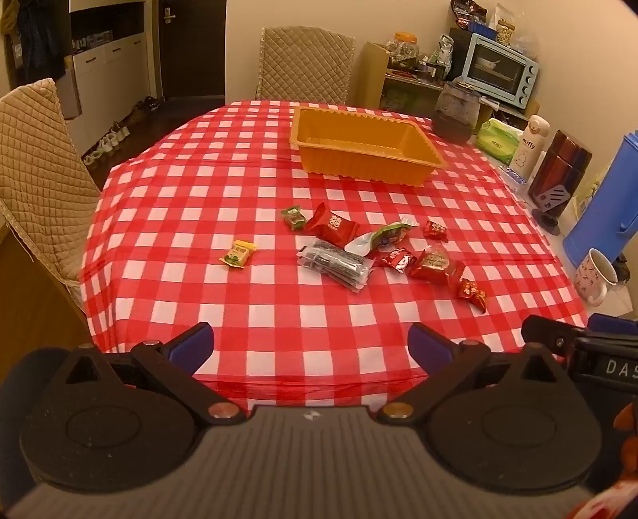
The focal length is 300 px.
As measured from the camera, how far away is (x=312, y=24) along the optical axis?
1.188 m

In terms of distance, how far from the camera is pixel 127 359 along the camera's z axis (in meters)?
0.080

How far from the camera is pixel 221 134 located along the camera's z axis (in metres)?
0.596

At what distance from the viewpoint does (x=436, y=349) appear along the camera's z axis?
10.8 cm

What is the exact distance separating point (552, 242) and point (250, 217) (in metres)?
0.597

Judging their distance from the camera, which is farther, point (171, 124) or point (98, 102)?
point (171, 124)

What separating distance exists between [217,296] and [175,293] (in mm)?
51

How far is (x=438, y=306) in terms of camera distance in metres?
0.339

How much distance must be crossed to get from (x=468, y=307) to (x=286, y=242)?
10.04 inches

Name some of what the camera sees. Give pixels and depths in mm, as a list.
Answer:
- small red candy [472,294]: 337 mm
- larger red packet [436,266]: 346 mm
- orange tray [367,164]: 476 mm
- long green-and-white wrapper [382,237]: 373 mm
- small green packet [294,218]: 403 mm
- red square packet [333,226]: 385 mm

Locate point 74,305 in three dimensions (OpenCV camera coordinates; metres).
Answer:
(-0.798, 0.180, 0.756)

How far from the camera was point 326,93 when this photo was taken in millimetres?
1269

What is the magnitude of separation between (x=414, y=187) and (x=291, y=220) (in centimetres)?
26.2

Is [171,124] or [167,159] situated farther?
[171,124]

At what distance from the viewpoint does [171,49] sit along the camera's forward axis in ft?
7.876

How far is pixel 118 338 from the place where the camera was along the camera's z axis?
272 millimetres

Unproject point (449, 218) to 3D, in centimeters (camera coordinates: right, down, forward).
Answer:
(23.9, -5.8, 47.0)

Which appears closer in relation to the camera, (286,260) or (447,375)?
(447,375)
